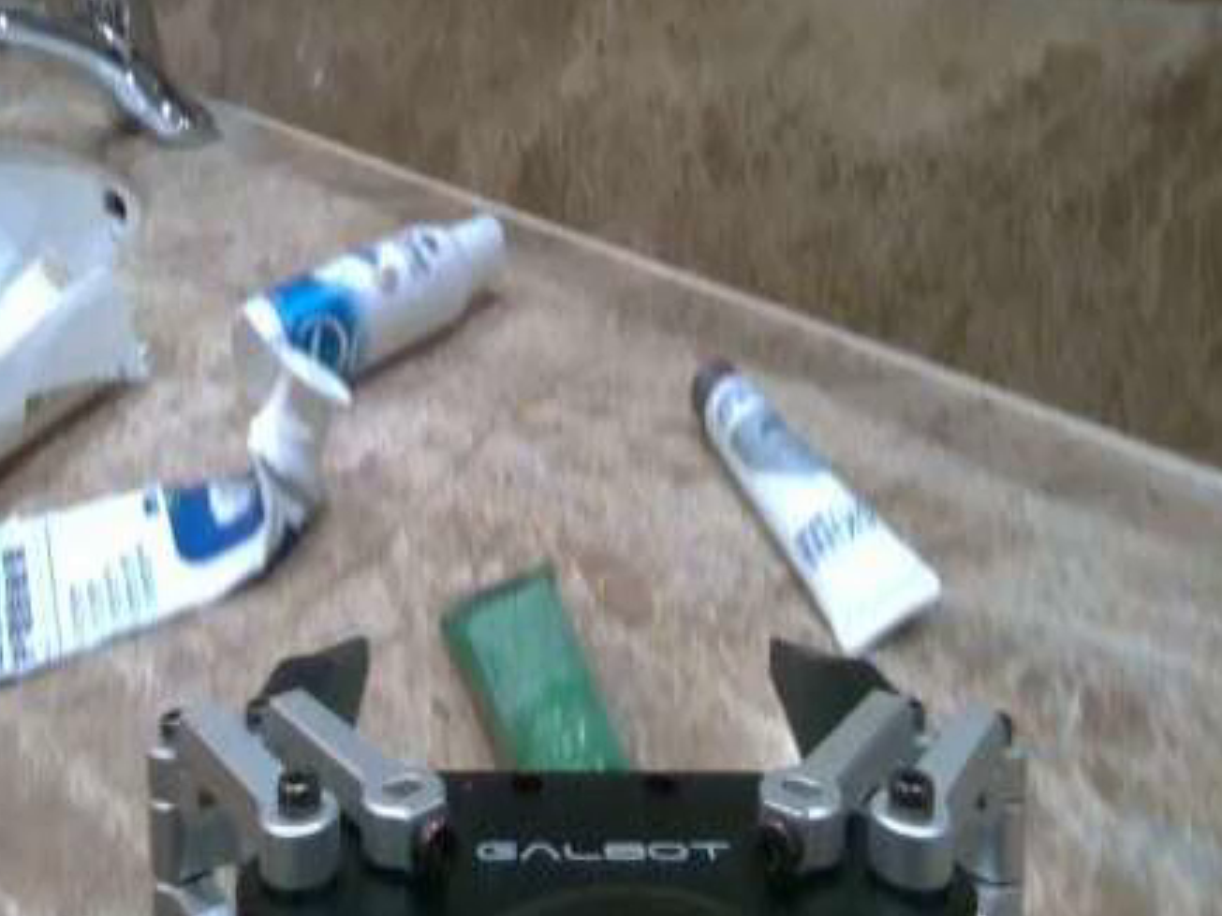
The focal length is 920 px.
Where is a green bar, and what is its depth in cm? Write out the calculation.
Pixel: (532, 670)
Endpoints: (475, 709), (590, 663)
Apparent span = √((590 − 475)² + (709 − 663)²) = 124 px
Real span ≈ 3.3 cm
Depth = focal length × real span / apparent span = 920 × 3.3 / 124 = 24.5 cm
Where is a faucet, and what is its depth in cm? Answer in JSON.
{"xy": [82, 32], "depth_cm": 68.8}
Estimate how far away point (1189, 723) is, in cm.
24.6
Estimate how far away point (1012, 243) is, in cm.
36.2
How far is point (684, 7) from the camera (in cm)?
44.7
